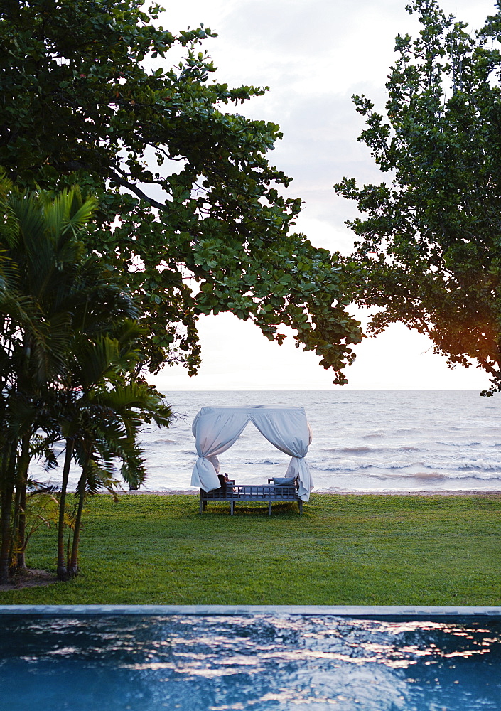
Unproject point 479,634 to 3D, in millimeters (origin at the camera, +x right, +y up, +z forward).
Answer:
(1985, -2419, 5664)

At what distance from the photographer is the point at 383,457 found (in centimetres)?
3222

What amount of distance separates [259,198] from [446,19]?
876 cm

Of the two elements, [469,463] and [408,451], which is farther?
[408,451]

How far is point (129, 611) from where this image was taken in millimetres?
6121

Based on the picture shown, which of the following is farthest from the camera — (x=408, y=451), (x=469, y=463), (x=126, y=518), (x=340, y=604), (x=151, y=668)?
(x=408, y=451)

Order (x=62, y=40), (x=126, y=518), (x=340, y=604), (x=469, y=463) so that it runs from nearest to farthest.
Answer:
(x=340, y=604)
(x=62, y=40)
(x=126, y=518)
(x=469, y=463)

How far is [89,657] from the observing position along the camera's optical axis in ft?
17.3

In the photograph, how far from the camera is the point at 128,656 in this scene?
5.23 metres

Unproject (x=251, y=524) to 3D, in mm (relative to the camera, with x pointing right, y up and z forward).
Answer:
(27, -3243, 12547)

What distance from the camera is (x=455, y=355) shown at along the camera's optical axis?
14359 millimetres

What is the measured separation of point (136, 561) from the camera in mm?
8992

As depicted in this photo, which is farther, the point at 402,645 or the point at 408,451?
the point at 408,451

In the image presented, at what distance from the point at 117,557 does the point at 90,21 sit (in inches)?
273

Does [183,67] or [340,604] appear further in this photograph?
[183,67]

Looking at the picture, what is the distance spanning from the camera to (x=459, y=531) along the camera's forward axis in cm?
1152

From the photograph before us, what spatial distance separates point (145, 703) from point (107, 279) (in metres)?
4.00

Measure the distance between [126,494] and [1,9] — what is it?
1181 centimetres

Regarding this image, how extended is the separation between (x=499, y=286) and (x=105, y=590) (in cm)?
788

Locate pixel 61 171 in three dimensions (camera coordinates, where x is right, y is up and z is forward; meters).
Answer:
(-2.50, 2.43, 8.63)

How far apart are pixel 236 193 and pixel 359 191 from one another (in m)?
7.24

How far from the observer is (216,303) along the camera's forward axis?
21.8 feet

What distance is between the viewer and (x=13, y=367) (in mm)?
7152
